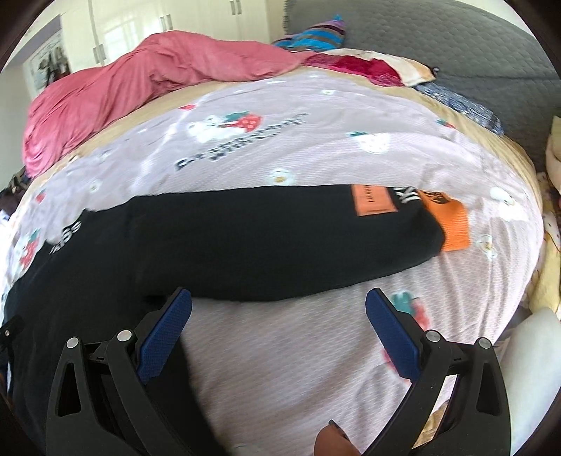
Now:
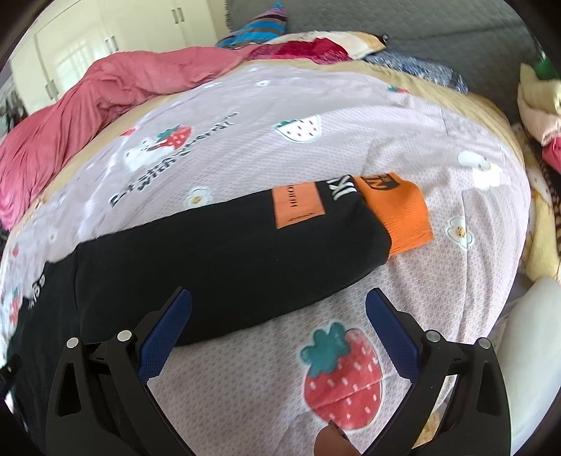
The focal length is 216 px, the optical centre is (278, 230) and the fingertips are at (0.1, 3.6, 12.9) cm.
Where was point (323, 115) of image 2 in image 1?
[391, 135]
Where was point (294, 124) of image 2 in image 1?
[368, 136]
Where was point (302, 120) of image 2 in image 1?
[374, 134]
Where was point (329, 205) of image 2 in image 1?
[399, 206]
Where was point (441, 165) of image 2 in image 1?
[477, 194]
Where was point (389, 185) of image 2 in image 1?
[441, 200]
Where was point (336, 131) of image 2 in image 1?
[400, 150]
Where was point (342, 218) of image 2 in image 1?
[411, 216]
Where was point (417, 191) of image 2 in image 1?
[463, 209]
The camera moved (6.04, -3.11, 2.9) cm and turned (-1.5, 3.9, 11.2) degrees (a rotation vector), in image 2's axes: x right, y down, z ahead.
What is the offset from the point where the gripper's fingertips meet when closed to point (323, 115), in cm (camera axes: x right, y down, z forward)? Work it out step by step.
Match in image 1: (391, 135)
Lens distortion: too large to triangulate
Estimated depth ≈ 25.2 cm
Right of the camera ≈ 5.9 cm
Down from the camera ≈ -15.2 cm
Offset = (right, down, depth) − fingertips = (5.9, -15.2, 25.2) − (0.1, 3.6, 12.9) = (5.8, -18.8, 12.3) cm
Between the fingers? no
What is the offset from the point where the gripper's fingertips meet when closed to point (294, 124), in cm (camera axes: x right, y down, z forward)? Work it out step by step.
Match in image 1: (368, 136)
Lens distortion: too large to triangulate
Estimated depth ≈ 25.3 cm
Right of the camera ≈ 2.0 cm
Down from the camera ≈ -13.6 cm
Offset = (right, down, depth) − fingertips = (2.0, -13.6, 25.3) − (0.1, 3.6, 12.9) = (1.9, -17.2, 12.4) cm
Between the fingers? no
